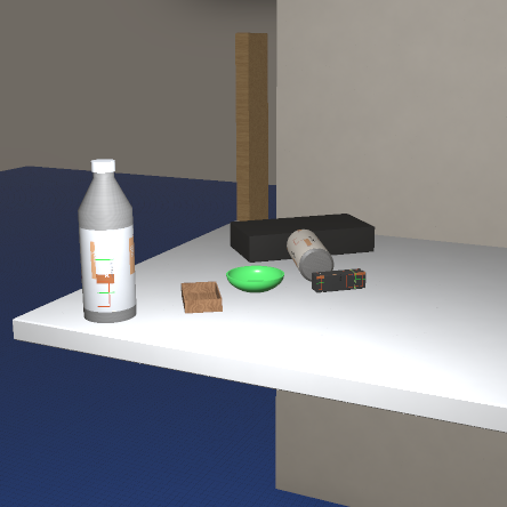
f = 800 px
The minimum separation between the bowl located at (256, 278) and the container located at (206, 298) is 1.9 cm.
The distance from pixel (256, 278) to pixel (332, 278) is 12.2 cm.
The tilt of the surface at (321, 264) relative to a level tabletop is 90 deg.
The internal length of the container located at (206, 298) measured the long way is 7.9 cm.
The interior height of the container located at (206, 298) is 1.6 cm.
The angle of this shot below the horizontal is 15 deg.
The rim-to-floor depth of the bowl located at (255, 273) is 1.8 cm.
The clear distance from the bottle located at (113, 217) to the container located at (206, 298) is 6.3 cm.
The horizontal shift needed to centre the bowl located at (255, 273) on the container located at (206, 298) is 10.1 cm.
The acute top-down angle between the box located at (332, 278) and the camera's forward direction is 74 deg.
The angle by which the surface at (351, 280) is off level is 89 deg.
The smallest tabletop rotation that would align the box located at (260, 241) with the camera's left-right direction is 18 deg.
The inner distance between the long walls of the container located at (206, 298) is 4.7 cm.
